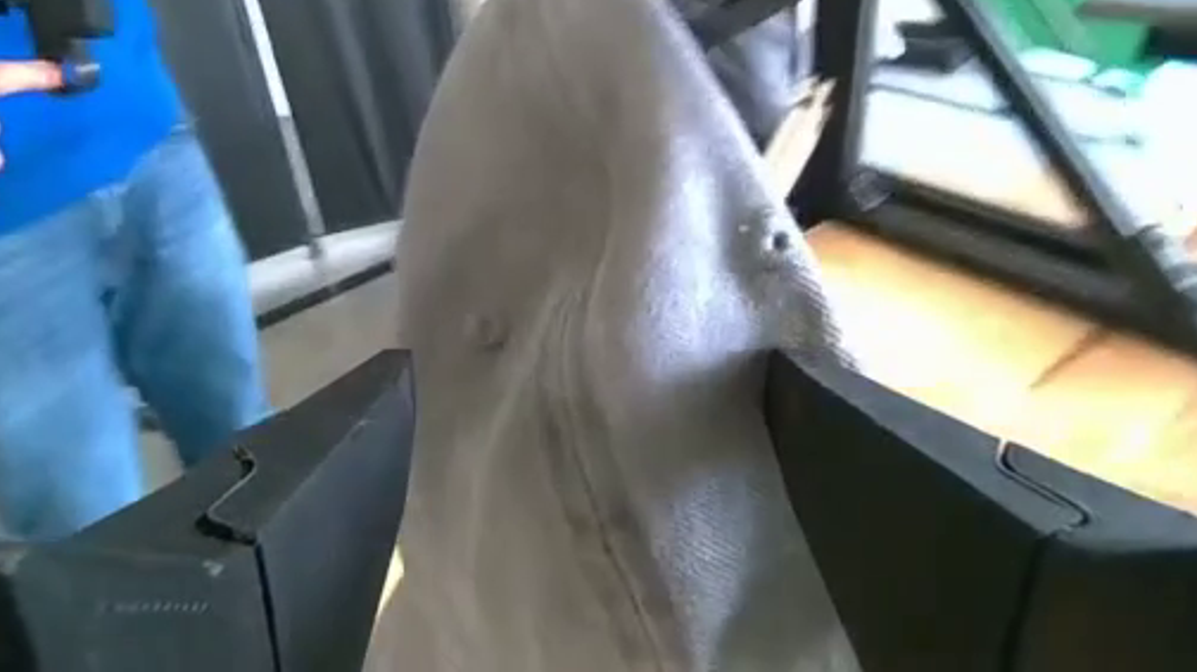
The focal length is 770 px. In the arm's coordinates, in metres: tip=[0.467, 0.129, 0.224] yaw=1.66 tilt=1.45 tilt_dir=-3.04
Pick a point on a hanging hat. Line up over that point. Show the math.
Hanging hat: at (587, 293)
Spot straight below the gripper: (606, 376)
Offset right in the picture ≈ -0.002 m
Offset up in the picture ≈ 0.011 m
Picture right, in the arm's axes = (cos(yaw), sin(yaw)) = (cos(1.66), sin(1.66)) = (-0.089, 0.996)
Picture up, in the arm's axes = (-sin(yaw), cos(yaw)) = (-0.996, -0.089)
Move = offset right · picture right + offset up · picture up = -0.002 · (-0.089, 0.996) + 0.011 · (-0.996, -0.089) = (-0.011, -0.003) m
Target = tip + move = (0.467, 0.129) + (-0.011, -0.003) = (0.456, 0.126) m
Distance to move = √((-0.011)² + (-0.003)²) = 0.011 m
Lined up already (within 0.02 m)? 0.011 < 0.02, so yes
